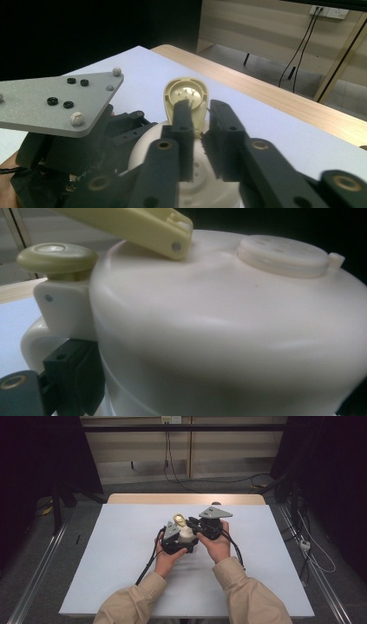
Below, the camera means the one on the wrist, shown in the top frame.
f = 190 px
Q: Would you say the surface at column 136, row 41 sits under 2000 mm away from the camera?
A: Yes
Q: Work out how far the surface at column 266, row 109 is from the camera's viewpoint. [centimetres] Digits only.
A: 32.6
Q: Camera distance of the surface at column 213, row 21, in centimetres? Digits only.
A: 150.3
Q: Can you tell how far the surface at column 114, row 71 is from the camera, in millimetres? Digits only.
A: 122
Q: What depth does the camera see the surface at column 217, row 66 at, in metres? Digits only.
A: 0.488
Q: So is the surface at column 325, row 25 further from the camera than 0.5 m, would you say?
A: Yes
